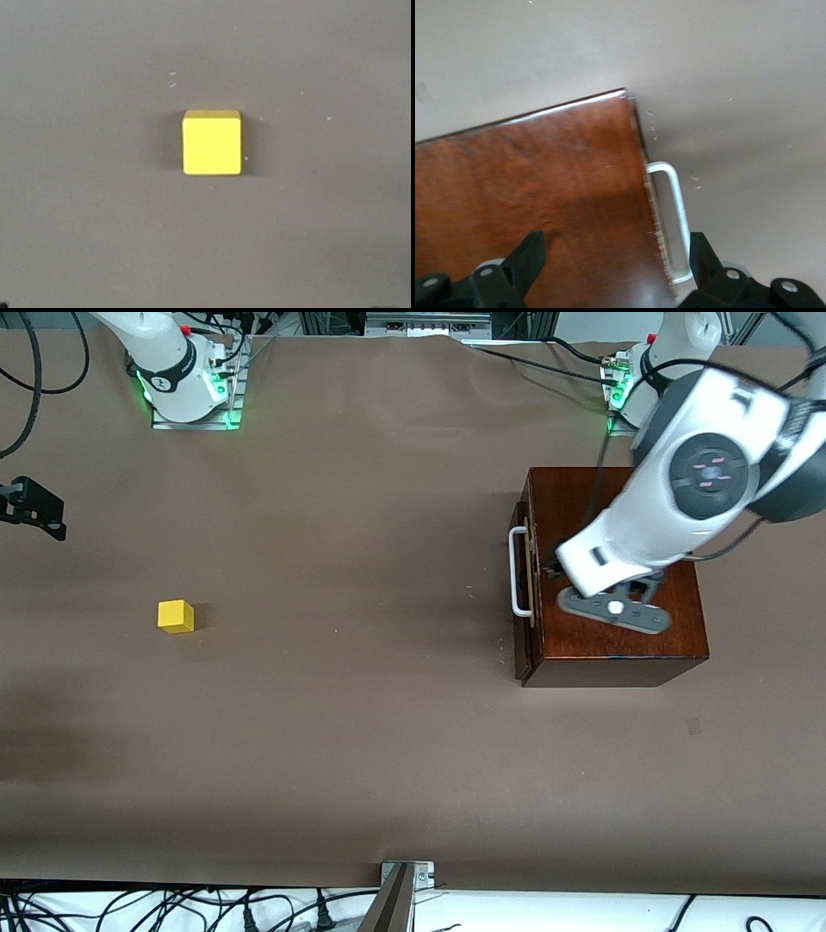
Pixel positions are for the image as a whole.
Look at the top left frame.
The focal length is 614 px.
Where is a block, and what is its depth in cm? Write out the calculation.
Position in the image: (212, 142)
Edges: (212, 109), (212, 176)
Span in pixels = 176 - 109 = 67 px
Physical span ~ 5.8 cm
Distance from the camera = focal length * physical span / span in pixels = 614 * 5.8 / 67 = 53.2 cm
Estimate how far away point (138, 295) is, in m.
0.600
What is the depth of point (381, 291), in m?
0.597
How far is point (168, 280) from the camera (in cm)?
59.8
